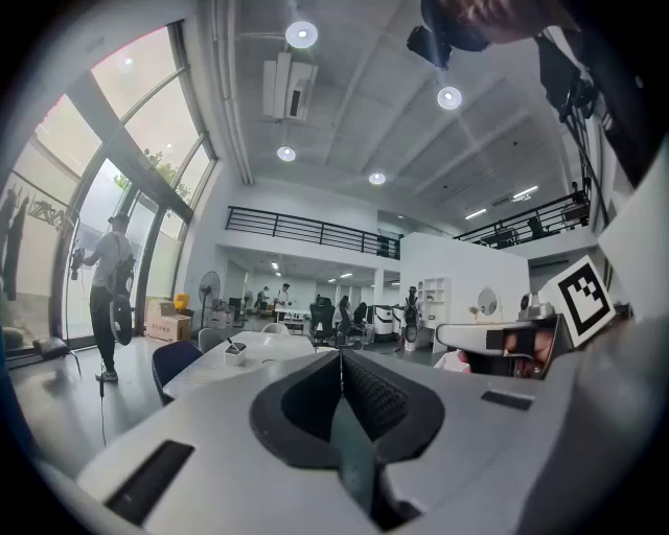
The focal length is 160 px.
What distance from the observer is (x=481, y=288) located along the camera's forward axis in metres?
2.705

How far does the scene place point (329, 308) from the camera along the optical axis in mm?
3058

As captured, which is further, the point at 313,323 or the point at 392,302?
the point at 392,302

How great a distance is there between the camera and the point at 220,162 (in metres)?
3.234

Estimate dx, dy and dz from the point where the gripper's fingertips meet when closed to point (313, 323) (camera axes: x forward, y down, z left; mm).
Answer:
(2943, 1041, 491)

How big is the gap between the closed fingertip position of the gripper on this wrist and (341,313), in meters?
3.454

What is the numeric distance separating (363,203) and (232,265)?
572.2 centimetres

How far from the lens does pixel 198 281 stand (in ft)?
10.476

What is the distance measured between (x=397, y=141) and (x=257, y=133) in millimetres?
4324

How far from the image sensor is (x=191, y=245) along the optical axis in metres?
2.817

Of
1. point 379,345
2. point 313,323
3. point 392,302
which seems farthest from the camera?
point 392,302

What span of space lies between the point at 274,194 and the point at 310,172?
5.225 feet

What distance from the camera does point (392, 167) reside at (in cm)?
501.2

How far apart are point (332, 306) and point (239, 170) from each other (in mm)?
4975

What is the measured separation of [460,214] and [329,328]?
8333 mm

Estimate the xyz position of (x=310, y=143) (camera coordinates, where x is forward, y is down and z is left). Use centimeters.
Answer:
(425.9, -405.4, 84.3)

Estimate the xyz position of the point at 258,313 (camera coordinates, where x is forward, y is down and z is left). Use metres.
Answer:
(6.717, 2.084, 3.629)

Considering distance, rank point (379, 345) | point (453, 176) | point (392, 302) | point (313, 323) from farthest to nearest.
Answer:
1. point (392, 302)
2. point (453, 176)
3. point (379, 345)
4. point (313, 323)

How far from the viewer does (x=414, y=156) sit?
418.6 cm

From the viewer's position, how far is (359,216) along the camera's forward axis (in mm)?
5552

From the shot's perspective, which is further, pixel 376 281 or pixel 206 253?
pixel 376 281

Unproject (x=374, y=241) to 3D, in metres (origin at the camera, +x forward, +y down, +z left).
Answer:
(5.594, -0.992, -1.367)

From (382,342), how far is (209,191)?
6082 mm

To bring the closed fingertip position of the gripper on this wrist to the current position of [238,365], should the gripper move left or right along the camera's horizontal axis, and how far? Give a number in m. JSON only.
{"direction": "left", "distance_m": 0.513}

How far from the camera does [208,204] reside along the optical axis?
3.153 meters

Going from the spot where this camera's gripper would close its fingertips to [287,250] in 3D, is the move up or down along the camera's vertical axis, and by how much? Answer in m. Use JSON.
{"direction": "up", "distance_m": 0.610}

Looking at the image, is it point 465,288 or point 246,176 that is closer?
point 465,288
